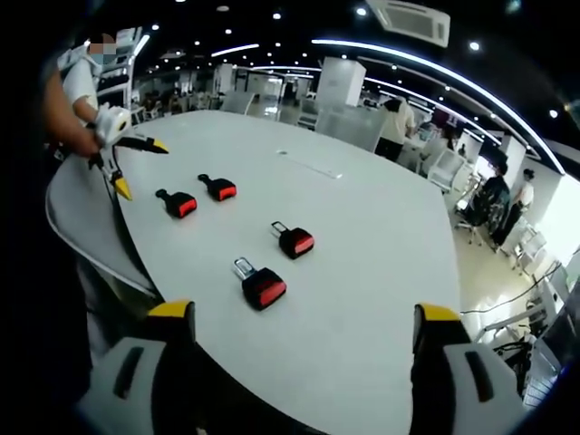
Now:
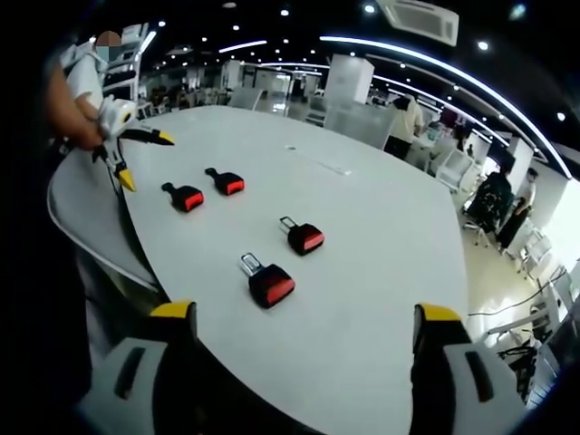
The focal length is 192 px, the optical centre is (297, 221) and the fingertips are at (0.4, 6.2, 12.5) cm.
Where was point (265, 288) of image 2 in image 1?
[258, 291]
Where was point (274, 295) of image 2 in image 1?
[266, 298]
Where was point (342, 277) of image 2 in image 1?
[333, 279]
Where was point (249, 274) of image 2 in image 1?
[242, 277]
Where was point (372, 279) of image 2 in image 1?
[363, 281]
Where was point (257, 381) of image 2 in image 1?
[255, 382]
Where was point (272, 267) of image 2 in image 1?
[264, 271]
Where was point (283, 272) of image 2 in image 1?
[275, 275]
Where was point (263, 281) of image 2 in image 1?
[256, 284]
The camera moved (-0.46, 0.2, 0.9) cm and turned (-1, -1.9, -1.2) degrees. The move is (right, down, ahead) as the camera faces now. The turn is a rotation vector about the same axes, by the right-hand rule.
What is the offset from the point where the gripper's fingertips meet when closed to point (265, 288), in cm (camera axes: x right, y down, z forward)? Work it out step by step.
Same point in image 1: (258, 291)
Lens distortion: small
With the camera's turn undone = (258, 291) rotated by (1, 1.9, 1.2) degrees = (263, 286)
Shift in x = 263 - 265 = -2 px, too small to triangulate
Estimated depth ≈ 22.9 cm
Right of the camera ≈ -4.0 cm
Down from the camera ≈ 8.4 cm
From the fingertips = (right, down, depth) - fingertips = (-4.0, 8.4, 22.9) - (0.4, 6.2, 12.5) = (-4.4, 2.2, 10.4) cm
If I closed now, would that point be between the fingertips? no
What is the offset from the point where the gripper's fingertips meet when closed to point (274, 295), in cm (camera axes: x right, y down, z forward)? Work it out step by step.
Same point in image 1: (266, 298)
Lens distortion: small
With the camera's turn undone = (266, 298) rotated by (1, 1.9, 1.2) degrees = (271, 293)
Shift in x = 271 - 274 = -3 px, too small to triangulate
Estimated depth ≈ 22.9 cm
Right of the camera ≈ -2.9 cm
Down from the camera ≈ 9.4 cm
From the fingertips = (right, down, depth) - fingertips = (-2.9, 9.4, 22.9) - (0.4, 6.2, 12.5) = (-3.3, 3.2, 10.4) cm
If I closed now, would that point be between the fingertips? no
